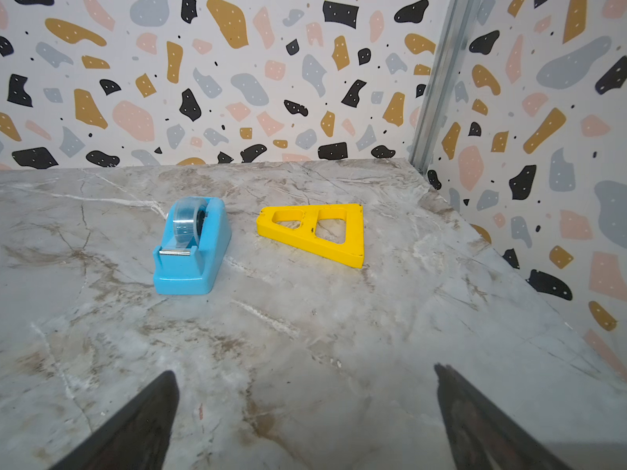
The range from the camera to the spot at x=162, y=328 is 0.215 metres.
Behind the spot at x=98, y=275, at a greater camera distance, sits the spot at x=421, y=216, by 0.104 metres.
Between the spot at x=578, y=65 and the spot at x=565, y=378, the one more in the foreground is the spot at x=565, y=378.
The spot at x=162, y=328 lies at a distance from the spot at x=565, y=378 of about 0.317 metres.
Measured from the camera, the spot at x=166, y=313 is 0.226 metres away.
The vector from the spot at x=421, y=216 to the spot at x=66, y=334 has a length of 0.387 metres.
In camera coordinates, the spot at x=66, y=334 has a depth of 0.207 metres.
